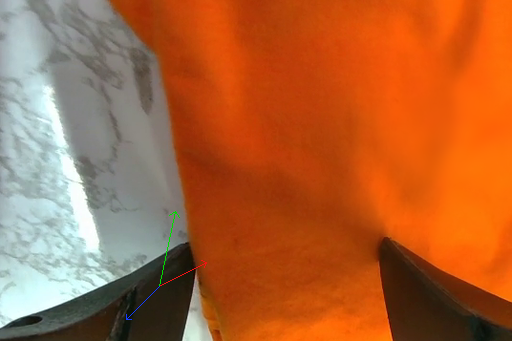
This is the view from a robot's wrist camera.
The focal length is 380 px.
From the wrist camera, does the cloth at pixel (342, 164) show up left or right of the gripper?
right
